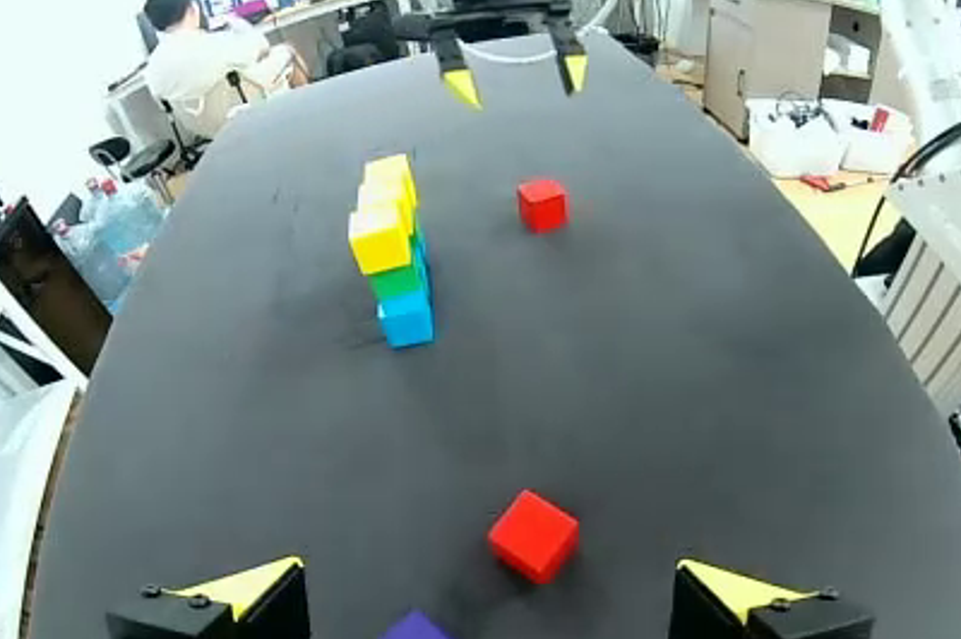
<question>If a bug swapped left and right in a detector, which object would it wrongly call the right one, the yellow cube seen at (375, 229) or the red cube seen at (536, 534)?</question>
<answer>the yellow cube</answer>
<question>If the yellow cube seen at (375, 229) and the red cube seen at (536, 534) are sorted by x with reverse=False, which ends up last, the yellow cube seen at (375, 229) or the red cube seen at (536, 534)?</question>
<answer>the red cube</answer>
